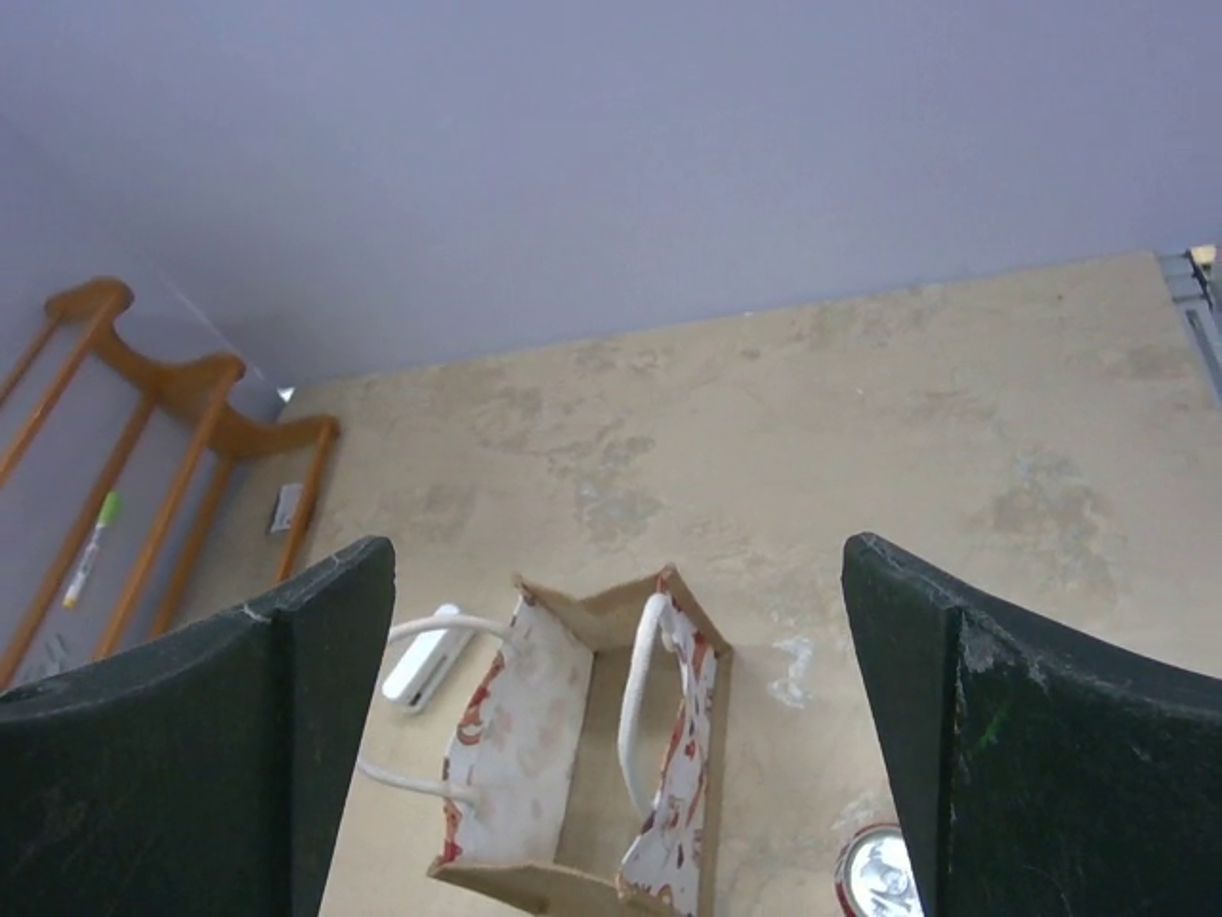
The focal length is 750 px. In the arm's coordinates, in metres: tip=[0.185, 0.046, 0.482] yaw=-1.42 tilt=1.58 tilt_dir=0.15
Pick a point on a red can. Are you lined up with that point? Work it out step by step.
Red can: at (875, 883)
Where the gripper would land if lowered vertically: (848, 883)
Gap right in the picture ≈ 0.015 m
Gap up in the picture ≈ -0.001 m
Picture right, in the arm's axes = (cos(yaw), sin(yaw)) = (cos(-1.42), sin(-1.42)) = (0.150, -0.989)
Picture up, in the arm's axes = (-sin(yaw), cos(yaw)) = (0.989, 0.150)
Move = gap right * picture right + gap up * picture up = 0.015 * (0.150, -0.989) + (-0.001) * (0.989, 0.150) = (0.001, -0.015) m
New position = tip + move = (0.185, 0.046) + (0.001, -0.015) = (0.186, 0.031) m
Length of the move = sqrt(0.001^2 + (-0.015)^2) = 0.015 m
Lined up (within 0.02 m)? 0.015 < 0.02, so yes
